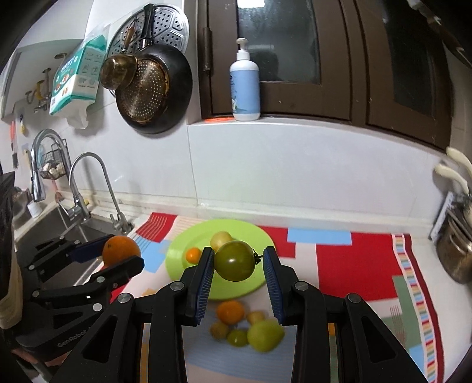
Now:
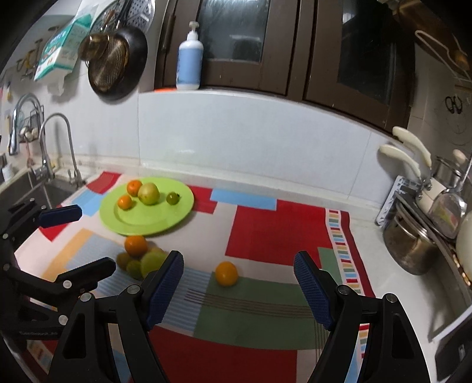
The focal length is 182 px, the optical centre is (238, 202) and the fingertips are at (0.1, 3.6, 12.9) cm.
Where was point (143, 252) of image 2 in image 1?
[240, 319]
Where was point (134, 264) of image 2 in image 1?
[235, 334]
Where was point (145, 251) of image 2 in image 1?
[242, 317]
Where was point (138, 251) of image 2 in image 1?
[234, 319]
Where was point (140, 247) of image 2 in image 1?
[236, 313]
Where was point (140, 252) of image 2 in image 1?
[237, 319]
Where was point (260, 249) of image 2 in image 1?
[346, 289]
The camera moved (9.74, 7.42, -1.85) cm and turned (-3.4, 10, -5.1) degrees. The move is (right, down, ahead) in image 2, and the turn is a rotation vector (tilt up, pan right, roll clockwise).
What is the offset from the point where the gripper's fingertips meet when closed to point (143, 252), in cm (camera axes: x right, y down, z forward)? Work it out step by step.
In image 1: (240, 319)
Lens distortion: too large to triangulate
Depth by eye: about 24.9 cm
Right of the camera: about -14.9 cm
Down from the camera: about 7.8 cm
From the fingertips = (right, down, depth) - fingertips = (-14.9, 7.8, 24.9) - (0.1, 3.6, 12.9) = (-15.0, 4.2, 12.0) cm
Is that point where the fingertips would close? no
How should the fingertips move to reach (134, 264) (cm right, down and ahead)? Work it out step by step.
In image 1: (235, 334)
Lens distortion: too large to triangulate
Depth by eye: about 21.9 cm
Right of the camera: about -15.0 cm
Down from the camera: about 8.8 cm
From the fingertips = (right, down, depth) - fingertips = (-15.0, 8.8, 21.9) - (0.1, 3.6, 12.9) = (-15.1, 5.2, 9.0) cm
Is that point where the fingertips would close? no
